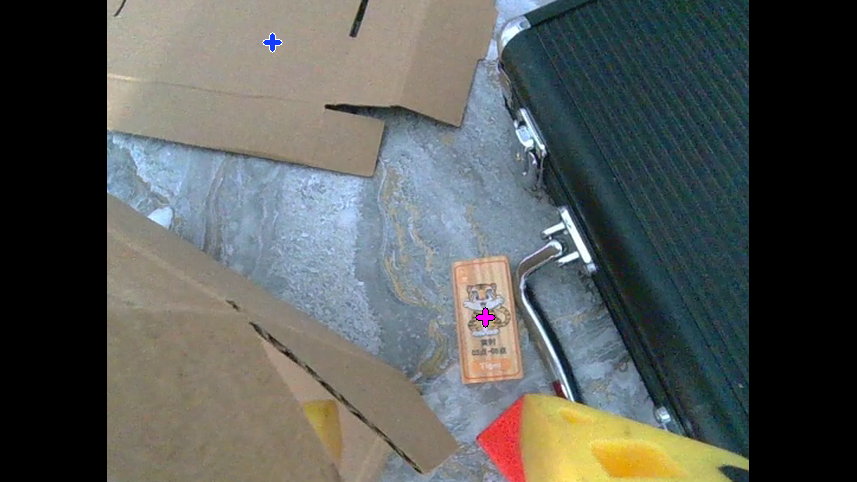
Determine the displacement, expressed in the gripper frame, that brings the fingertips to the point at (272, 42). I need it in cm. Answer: 10.2 cm to the left, then 6.3 cm up, then 26.4 cm forward
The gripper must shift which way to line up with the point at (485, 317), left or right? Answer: right
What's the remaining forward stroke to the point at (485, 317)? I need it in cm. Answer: 11.8 cm
